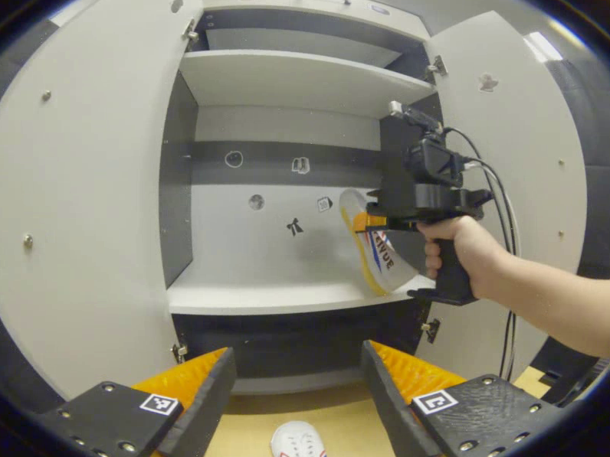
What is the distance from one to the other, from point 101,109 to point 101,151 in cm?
4.3

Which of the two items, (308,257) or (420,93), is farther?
(308,257)

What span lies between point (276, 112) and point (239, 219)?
303 millimetres

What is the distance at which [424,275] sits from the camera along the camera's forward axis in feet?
1.473

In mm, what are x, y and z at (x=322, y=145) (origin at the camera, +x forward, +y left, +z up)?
(559, -44, 229)

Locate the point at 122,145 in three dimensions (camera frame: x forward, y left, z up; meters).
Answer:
(0.173, 0.174, 0.091)

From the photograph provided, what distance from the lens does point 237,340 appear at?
52.3 centimetres

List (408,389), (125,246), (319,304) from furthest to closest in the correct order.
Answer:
(319,304) → (125,246) → (408,389)

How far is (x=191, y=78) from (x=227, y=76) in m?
0.073

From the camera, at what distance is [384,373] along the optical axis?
9.9 cm

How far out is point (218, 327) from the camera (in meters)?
0.564

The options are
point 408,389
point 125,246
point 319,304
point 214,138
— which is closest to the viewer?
point 408,389

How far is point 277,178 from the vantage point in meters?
0.550

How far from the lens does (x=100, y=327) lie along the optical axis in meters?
0.131

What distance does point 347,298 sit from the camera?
1.214 feet

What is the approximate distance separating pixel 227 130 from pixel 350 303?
0.485 meters

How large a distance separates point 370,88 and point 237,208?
0.422 metres

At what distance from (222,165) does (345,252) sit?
1.274 feet

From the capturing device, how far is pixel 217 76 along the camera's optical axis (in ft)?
1.174

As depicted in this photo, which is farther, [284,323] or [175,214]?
[284,323]

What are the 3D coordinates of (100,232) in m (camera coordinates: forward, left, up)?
(0.151, 0.170, -0.004)

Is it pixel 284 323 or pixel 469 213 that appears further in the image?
pixel 284 323

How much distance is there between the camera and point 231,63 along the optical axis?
1.046 feet
